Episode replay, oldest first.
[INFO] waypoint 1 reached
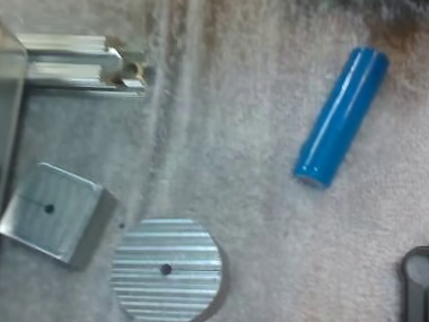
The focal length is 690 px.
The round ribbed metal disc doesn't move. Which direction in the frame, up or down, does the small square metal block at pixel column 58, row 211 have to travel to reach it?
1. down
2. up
1
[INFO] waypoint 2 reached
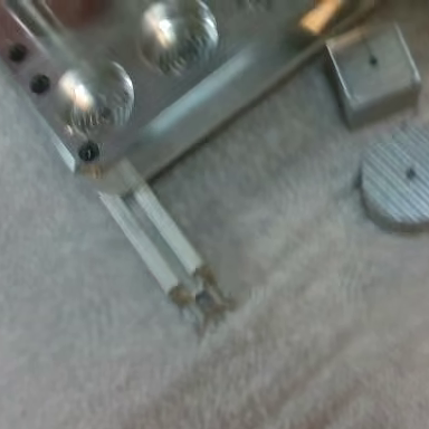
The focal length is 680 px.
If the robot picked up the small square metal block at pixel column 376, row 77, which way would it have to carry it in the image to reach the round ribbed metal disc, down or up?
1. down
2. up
1
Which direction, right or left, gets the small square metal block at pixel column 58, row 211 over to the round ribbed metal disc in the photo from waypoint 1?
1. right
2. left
1
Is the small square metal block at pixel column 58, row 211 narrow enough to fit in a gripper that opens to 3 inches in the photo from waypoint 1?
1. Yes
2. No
1
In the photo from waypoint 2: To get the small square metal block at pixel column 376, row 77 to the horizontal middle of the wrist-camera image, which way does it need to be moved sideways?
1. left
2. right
1
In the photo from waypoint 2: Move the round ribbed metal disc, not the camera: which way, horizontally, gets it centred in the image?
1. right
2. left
2
